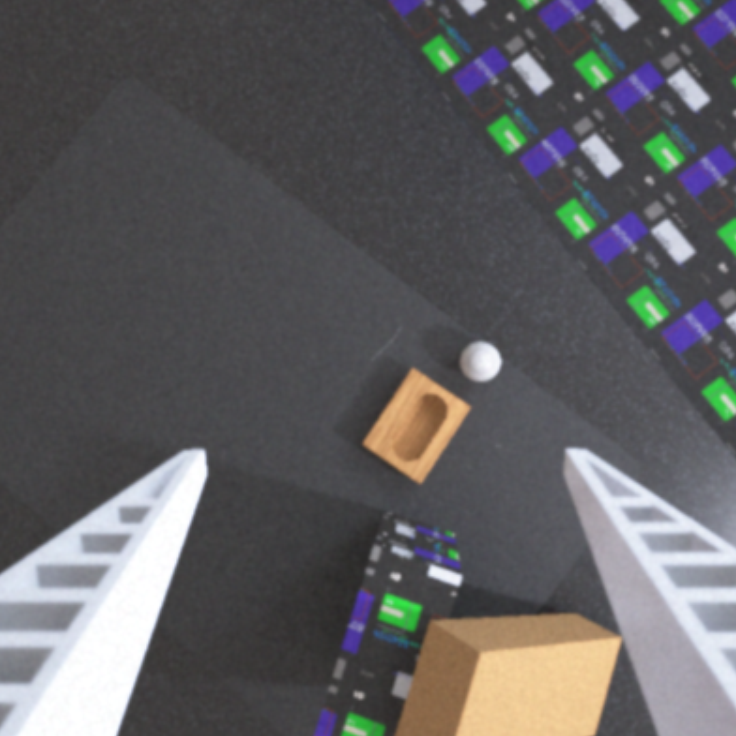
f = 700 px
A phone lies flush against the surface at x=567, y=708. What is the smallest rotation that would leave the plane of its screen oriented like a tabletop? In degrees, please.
~50°.
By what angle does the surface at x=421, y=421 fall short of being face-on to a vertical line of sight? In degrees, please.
~0°.
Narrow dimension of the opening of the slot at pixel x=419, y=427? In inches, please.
~0.9 inches.
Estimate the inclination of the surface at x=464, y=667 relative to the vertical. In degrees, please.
~51°.
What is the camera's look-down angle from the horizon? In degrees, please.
~85°.
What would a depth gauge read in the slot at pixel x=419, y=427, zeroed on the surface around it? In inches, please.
~0.5 inches.
